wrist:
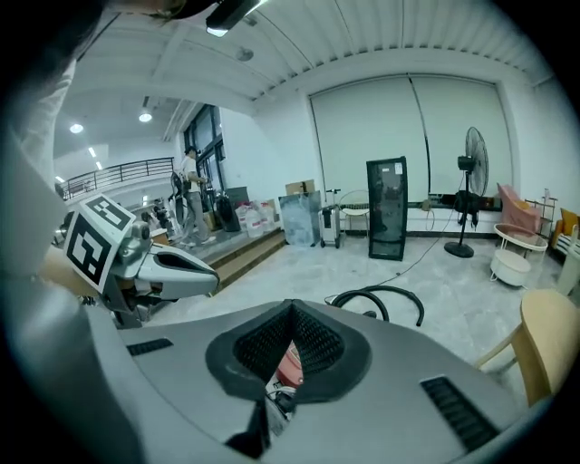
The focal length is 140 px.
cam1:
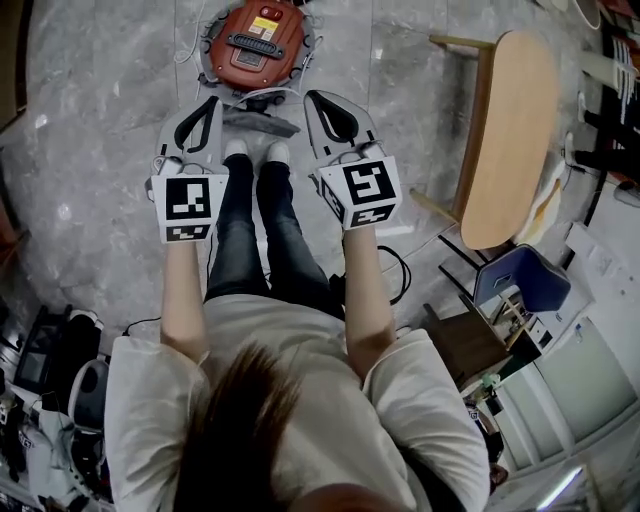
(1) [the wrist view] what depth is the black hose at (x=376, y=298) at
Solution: Looks like 2.3 feet.
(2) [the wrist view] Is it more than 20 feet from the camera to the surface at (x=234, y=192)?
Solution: No.
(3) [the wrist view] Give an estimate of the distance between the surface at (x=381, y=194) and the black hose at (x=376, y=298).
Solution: Close to 3.4 feet.
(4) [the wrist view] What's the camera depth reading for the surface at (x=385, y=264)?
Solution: 4.3 feet from the camera.
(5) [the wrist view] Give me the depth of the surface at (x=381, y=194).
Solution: It's about 4.0 feet away.
